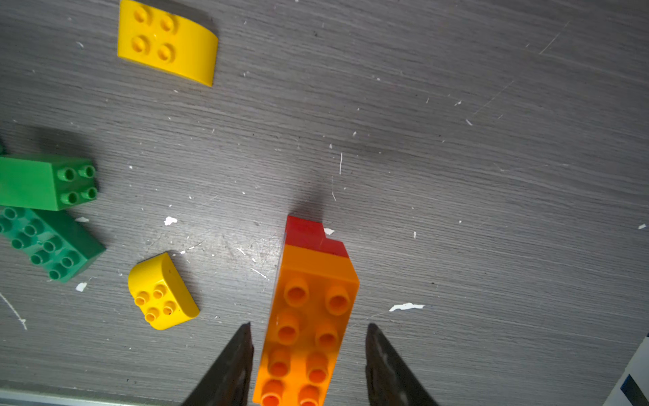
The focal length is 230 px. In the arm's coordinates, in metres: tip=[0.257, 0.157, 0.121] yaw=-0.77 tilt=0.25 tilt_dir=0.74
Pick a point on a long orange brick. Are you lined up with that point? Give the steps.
Long orange brick: at (308, 326)
Where the gripper would land: (314, 334)
Gap right in the picture ≈ -0.003 m
Gap up in the picture ≈ 0.003 m
Picture right, in the arm's axes = (cos(yaw), sin(yaw)) = (cos(-0.77), sin(-0.77)) = (0.718, -0.696)
Picture up, in the arm's axes = (-sin(yaw), cos(yaw)) = (0.696, 0.718)
Move = gap right × picture right + gap up × picture up = -0.003 × (0.718, -0.696) + 0.003 × (0.696, 0.718) = (0.000, 0.004) m
Target = tip + move = (0.257, 0.157) + (0.000, 0.004) = (0.257, 0.161) m
Distance to move = √(0.000² + 0.004²) = 0.004 m
Lined up (within 0.02 m)? 0.004 < 0.02, so yes
